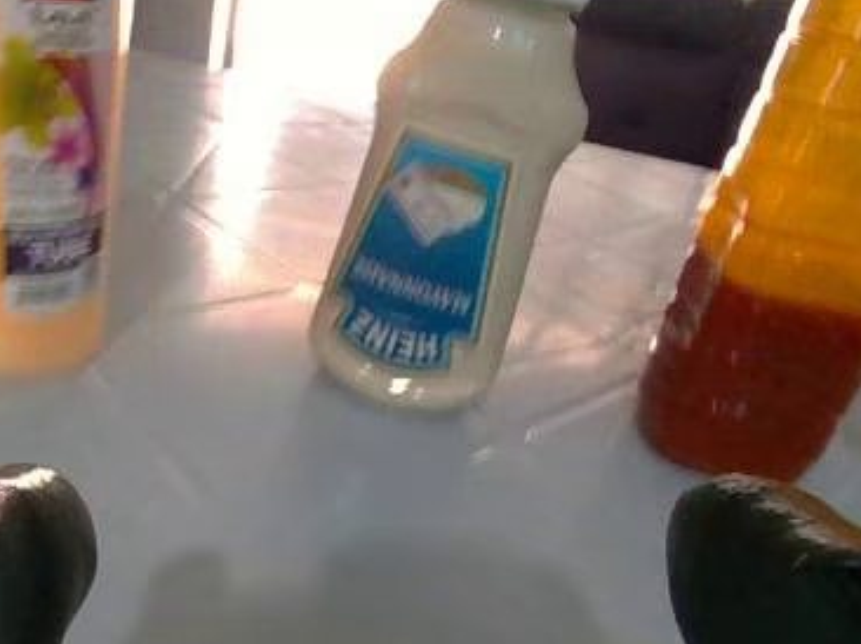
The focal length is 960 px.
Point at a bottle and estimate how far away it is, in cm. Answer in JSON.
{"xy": [478, 99], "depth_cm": 24.7}
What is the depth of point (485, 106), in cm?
24.7
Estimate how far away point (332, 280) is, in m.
0.295
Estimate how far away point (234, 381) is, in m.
0.300
